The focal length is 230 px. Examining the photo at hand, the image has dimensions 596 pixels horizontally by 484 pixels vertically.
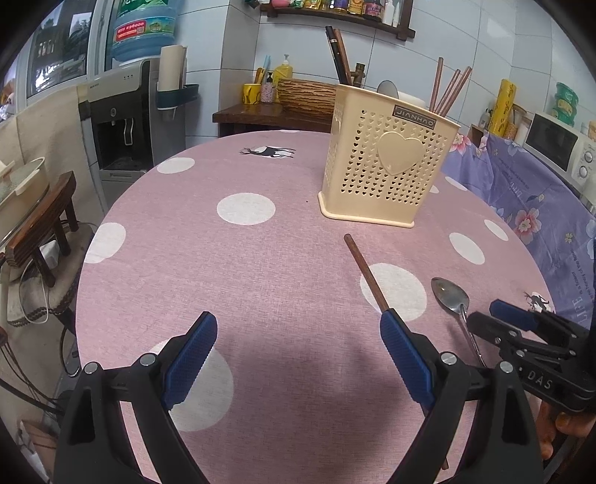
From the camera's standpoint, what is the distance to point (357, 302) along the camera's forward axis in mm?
187

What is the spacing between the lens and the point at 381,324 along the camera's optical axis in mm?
113

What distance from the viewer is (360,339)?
0.162 m

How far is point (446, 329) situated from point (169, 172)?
1.408 feet

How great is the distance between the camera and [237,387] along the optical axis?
0.125 metres

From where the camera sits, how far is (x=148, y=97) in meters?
0.498

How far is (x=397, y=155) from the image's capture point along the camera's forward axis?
0.213 meters

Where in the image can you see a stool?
(41, 223)

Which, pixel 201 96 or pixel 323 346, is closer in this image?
pixel 323 346

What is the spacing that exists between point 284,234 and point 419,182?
0.573 feet

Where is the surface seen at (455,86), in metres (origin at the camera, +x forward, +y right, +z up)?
(0.193, 0.211, 0.220)

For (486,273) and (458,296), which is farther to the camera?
(486,273)

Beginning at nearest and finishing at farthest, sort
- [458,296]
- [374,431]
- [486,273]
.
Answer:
[374,431], [458,296], [486,273]

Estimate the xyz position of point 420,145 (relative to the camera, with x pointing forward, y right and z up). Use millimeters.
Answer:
(203, 131, 112)

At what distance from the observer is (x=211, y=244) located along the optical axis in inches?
8.46

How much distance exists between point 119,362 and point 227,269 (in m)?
0.125

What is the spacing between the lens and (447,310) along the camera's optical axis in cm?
18.9

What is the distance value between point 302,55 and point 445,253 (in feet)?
3.838

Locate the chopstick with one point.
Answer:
(367, 276)
